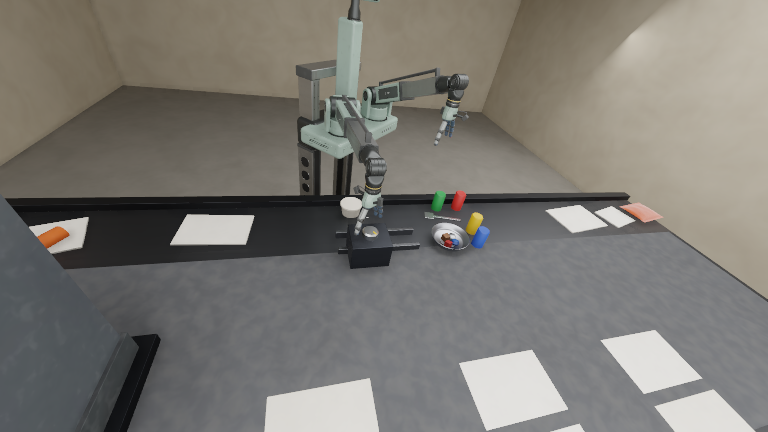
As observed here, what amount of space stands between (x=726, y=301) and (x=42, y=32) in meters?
5.91

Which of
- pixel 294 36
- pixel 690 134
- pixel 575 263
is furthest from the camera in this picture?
pixel 294 36

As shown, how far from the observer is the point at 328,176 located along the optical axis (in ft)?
10.52

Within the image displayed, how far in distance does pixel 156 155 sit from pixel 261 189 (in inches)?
49.85

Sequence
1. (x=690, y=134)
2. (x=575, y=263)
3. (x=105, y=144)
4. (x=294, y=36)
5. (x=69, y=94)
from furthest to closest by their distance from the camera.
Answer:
1. (x=294, y=36)
2. (x=69, y=94)
3. (x=105, y=144)
4. (x=690, y=134)
5. (x=575, y=263)

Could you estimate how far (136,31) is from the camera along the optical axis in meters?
3.97

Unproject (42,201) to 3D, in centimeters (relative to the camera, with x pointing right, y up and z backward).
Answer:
(-135.4, 5.8, -113.3)

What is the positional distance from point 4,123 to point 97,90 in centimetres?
148.9

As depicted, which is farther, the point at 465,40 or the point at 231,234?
the point at 465,40

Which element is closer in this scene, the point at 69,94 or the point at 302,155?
the point at 302,155

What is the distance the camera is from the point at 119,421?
0.65 metres

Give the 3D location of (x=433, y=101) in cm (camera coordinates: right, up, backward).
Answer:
(96.5, 223.3, -557.1)

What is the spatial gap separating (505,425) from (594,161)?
3.93 m

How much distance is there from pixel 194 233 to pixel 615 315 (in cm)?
173.1

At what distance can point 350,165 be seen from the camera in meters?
2.12

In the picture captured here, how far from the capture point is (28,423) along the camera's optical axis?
47.7 cm

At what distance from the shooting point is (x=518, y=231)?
1.50 m

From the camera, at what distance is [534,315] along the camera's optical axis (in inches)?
42.99

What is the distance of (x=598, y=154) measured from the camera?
11.833 feet

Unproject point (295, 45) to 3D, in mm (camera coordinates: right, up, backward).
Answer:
(-1389, 2676, -4484)

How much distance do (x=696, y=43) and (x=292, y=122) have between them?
14.886ft

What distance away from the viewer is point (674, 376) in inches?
38.54

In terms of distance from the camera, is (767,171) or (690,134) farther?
(690,134)
